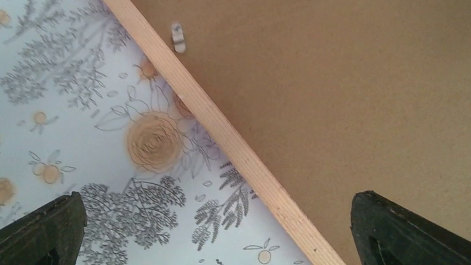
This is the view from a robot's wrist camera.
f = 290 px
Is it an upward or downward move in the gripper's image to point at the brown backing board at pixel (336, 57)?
up
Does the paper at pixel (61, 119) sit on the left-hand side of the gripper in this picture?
yes
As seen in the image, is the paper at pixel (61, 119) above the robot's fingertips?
yes
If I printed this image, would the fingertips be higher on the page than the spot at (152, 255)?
yes
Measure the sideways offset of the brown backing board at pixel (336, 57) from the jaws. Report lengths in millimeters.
82 millimetres right
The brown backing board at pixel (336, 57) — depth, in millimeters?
around 193 millimetres
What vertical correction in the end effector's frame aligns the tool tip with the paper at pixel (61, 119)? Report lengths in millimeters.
25 millimetres down
